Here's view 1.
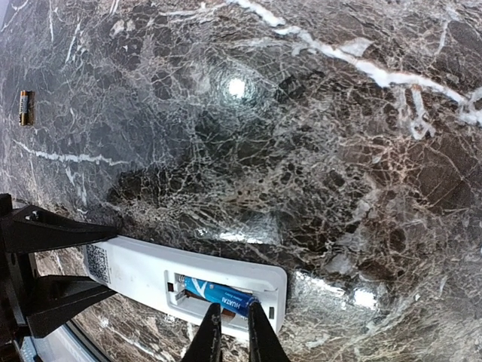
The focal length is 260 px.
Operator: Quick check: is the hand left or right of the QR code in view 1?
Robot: right
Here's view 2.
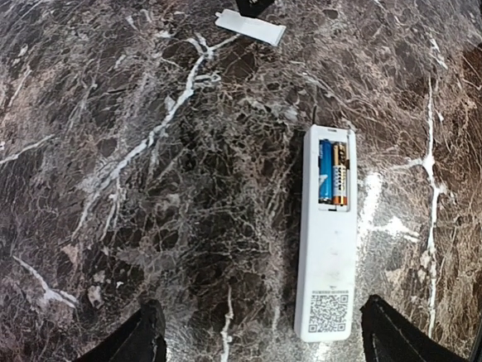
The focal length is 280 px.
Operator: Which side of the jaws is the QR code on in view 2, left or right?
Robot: right
